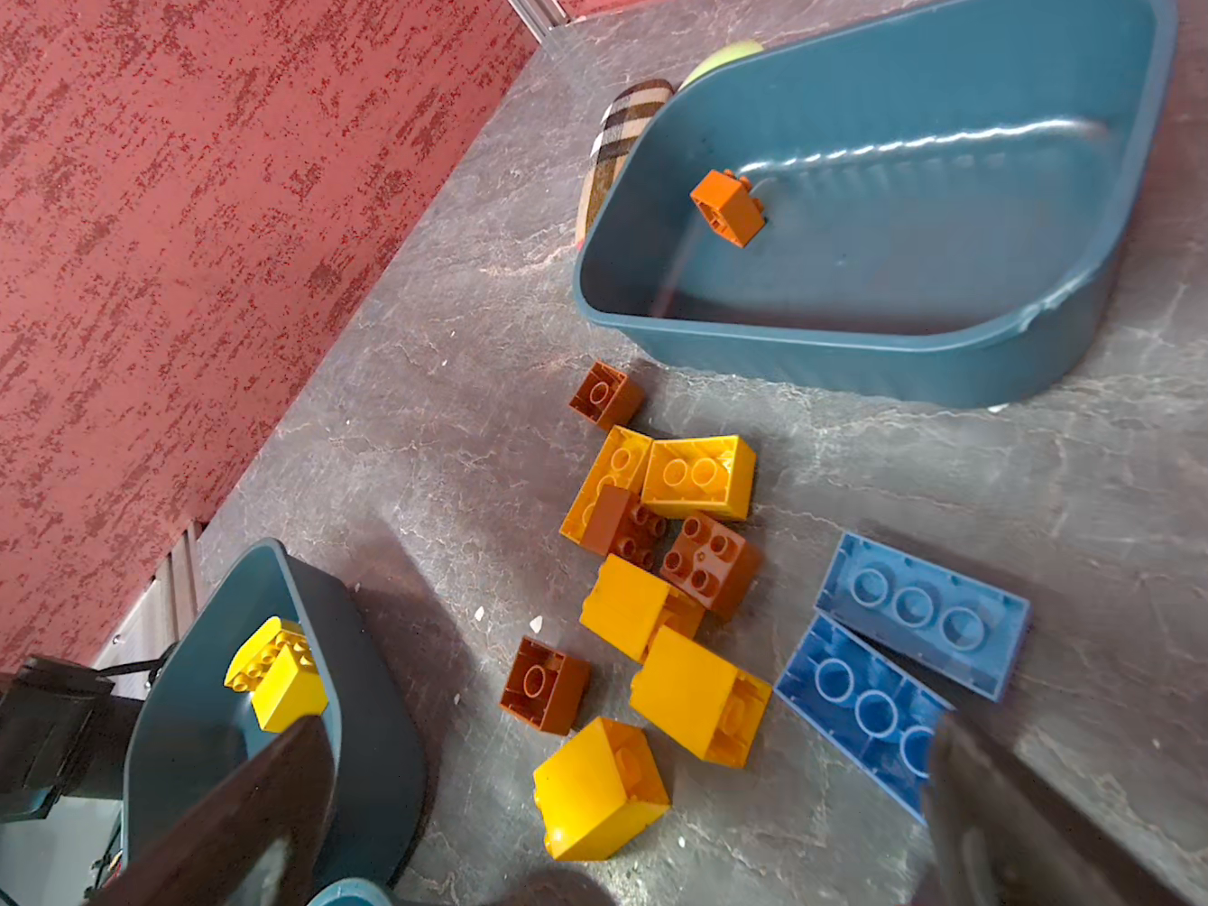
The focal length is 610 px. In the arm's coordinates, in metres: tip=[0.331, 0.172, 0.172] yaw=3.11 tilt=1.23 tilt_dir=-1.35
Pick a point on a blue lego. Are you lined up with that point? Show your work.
Blue lego: pixel (843, 687)
Where the gripper would land if lowered vertically: (897, 841)
Error right in the image ~ -0.002 m
Error up in the image ~ 0.041 m
Image right, in the arm's axes = (cos(yaw), sin(yaw)) = (cos(3.11), sin(3.11)) = (-1.000, 0.032)
Image up, in the arm's axes = (-sin(yaw), cos(yaw)) = (-0.032, -1.000)
Move = error right * image right + error up * image up = -0.002 * (-1.000, 0.032) + 0.041 * (-0.032, -1.000) = (0.001, -0.041) m
New position = tip + move = (0.331, 0.172) + (0.001, -0.041) = (0.332, 0.131) m
Length of the move = sqrt(0.001**2 + (-0.041)**2) = 0.041 m
Lined up (within 0.02 m)? 0.041 >= 0.02, so no
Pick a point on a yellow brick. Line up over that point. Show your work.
Yellow brick: pixel (698, 698)
Where the gripper would land if lowered vertically: (897, 841)
Error right in the image ~ -0.050 m
Error up in the image ~ 0.041 m
Image right, in the arm's axes = (cos(yaw), sin(yaw)) = (cos(3.11), sin(3.11)) = (-1.000, 0.032)
Image up, in the arm's axes = (-sin(yaw), cos(yaw)) = (-0.032, -1.000)
Move = error right * image right + error up * image up = -0.050 * (-1.000, 0.032) + 0.041 * (-0.032, -1.000) = (0.049, -0.043) m
New position = tip + move = (0.331, 0.172) + (0.049, -0.043) = (0.380, 0.129) m
Length of the move = sqrt(0.049**2 + (-0.043)**2) = 0.065 m
Lined up before the move (within 0.02 m)? 0.065 >= 0.02, so no
